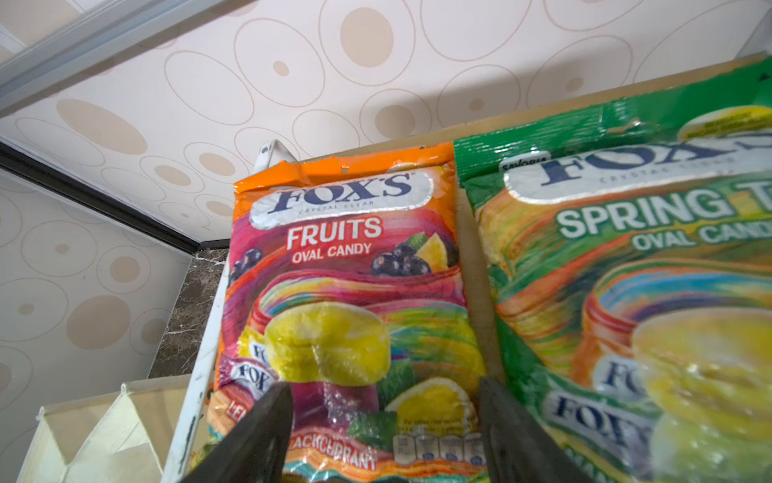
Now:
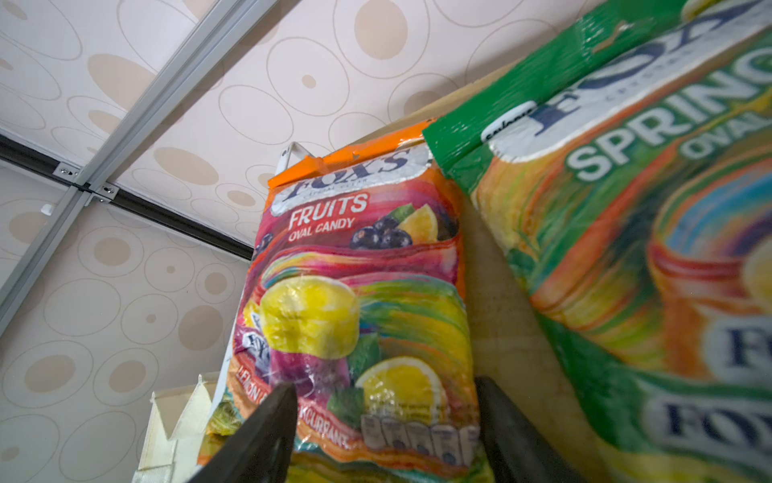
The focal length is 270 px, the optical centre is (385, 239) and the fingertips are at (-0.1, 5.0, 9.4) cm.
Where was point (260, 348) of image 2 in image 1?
[258, 379]
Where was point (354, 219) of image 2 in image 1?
[371, 244]
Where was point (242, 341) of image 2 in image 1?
[230, 373]
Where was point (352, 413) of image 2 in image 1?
[380, 435]
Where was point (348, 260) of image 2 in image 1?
[372, 287]
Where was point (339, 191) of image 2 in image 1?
[344, 211]
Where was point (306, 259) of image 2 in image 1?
[323, 285]
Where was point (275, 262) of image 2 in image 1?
[278, 286]
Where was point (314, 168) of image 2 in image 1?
[294, 175]
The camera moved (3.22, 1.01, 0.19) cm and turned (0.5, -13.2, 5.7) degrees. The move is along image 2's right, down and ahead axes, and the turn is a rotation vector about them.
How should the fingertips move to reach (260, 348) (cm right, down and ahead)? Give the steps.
Match in image 1: (258, 379)
Lens distortion: small
With the camera's turn undone = (258, 379) rotated by (-0.5, 13.2, -5.7) degrees = (340, 380)
Parallax in x = 340 - 260 = 80 px
Pixels from centre = 340 - 385 = -45 px
Depth = (focal length * move right - pixels from centre * move ahead) / parallax = (270 * 3.22 - (-45) * 0.19) / 80 = (869.4 - (-8.55)) / 80 = 877.95 / 80 = 11.0 cm
Right of the camera ≈ -5.1 cm
Down from the camera ≈ 4.2 cm
From the fingertips = (right, down, depth) - fingertips = (-5.1, 4.2, 11.0) - (-0.1, 5.0, 9.4) = (-5.0, -0.8, 1.6) cm
Between the fingers? no
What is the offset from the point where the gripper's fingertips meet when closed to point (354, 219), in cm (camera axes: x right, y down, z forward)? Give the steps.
Match in image 1: (371, 244)
Lens distortion: small
With the camera's turn undone = (371, 244) rotated by (-0.5, 13.2, -5.7) degrees = (434, 245)
Parallax in x = 434 - 354 = 80 px
Pixels from centre = 434 - 385 = 49 px
Depth = (focal length * move right - pixels from centre * move ahead) / parallax = (270 * 3.22 - 49 * 0.19) / 80 = (869.4 - 9.31) / 80 = 860.09 / 80 = 10.8 cm
Right of the camera = (x - centre x) * depth / focal length = (354 - 385) * 10.8 / 270 = -1.2 cm
Down from the camera = (y - centre y) * depth / focal length = (219 - 239) * 10.8 / 270 = -0.8 cm
From the fingertips = (right, down, depth) - fingertips = (-1.2, -0.8, 10.8) - (-0.1, 5.0, 9.4) = (-1.1, -5.8, 1.4) cm
Between the fingers? no
